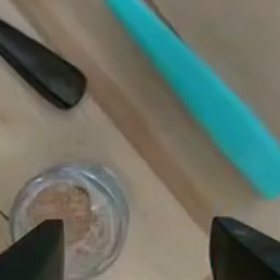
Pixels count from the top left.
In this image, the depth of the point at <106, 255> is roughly 158 millimetres.
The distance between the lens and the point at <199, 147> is 212 millimetres.
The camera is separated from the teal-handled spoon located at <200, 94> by 201 millimetres.
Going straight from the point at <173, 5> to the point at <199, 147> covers 62 millimetres.
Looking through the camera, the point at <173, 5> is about 211 millimetres away.
